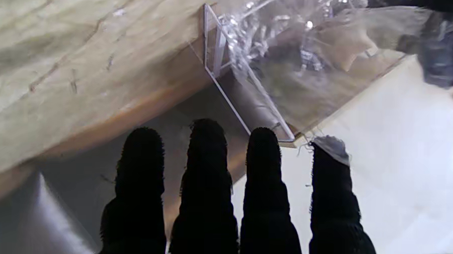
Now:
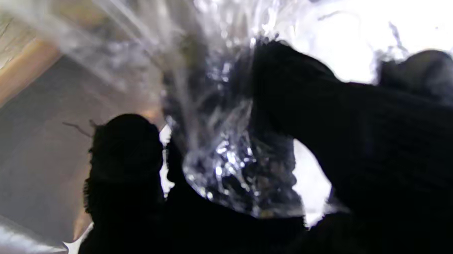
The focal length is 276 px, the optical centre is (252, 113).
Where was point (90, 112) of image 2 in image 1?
[178, 160]
